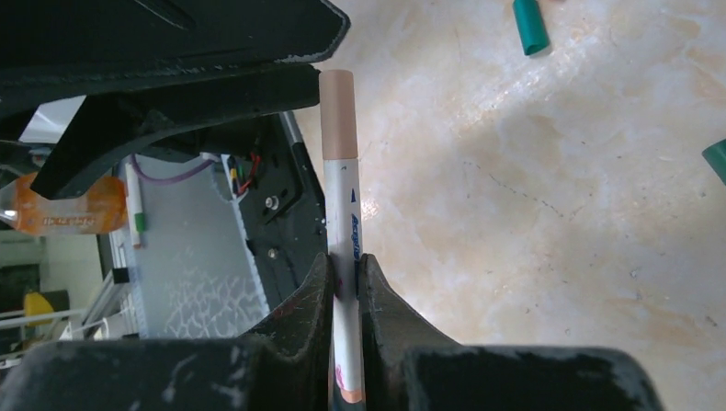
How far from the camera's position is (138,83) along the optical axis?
93 millimetres

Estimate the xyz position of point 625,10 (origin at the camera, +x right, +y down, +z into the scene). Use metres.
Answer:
(0.128, -0.095, 0.193)

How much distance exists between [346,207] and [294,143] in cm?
24.6

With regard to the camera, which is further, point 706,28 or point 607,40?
point 607,40

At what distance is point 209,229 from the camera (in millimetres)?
484

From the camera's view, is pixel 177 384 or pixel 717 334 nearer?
pixel 177 384

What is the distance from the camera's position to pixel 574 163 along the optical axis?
0.686 ft

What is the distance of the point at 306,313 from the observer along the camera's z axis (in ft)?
0.29

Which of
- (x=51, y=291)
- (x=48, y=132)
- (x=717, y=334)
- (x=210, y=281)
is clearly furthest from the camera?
(x=51, y=291)

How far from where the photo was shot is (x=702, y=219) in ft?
0.57

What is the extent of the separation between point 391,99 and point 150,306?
54.4 cm

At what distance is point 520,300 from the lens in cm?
22.9

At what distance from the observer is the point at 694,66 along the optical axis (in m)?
0.17

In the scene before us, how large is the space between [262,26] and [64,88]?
46mm

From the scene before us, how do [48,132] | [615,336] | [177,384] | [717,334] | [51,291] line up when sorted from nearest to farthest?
[177,384], [717,334], [615,336], [48,132], [51,291]

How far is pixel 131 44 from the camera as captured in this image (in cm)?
8.8

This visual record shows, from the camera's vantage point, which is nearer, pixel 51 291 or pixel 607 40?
pixel 607 40

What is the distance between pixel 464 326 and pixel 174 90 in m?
0.21

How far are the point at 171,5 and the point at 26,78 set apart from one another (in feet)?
0.11

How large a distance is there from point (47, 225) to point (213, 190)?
35.0 centimetres

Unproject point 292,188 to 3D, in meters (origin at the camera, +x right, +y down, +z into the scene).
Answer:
(-0.064, -0.015, 0.362)

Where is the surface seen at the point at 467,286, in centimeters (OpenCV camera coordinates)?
(6.6, 5.1, 25.3)

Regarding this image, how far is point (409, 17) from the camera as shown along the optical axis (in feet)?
0.93
